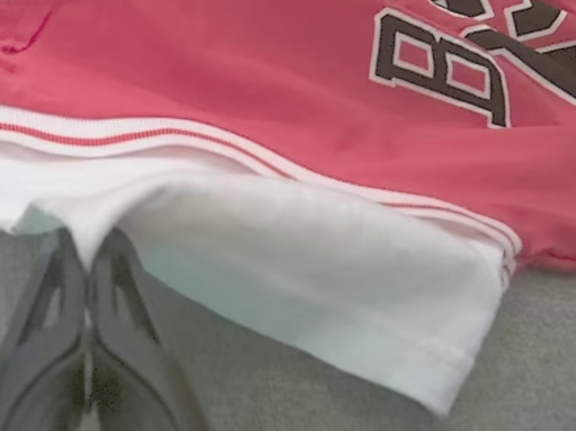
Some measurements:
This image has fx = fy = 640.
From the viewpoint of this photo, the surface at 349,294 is 16 centimeters away.
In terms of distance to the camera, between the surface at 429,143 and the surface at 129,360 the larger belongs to the surface at 429,143.
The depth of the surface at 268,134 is 21 centimeters.
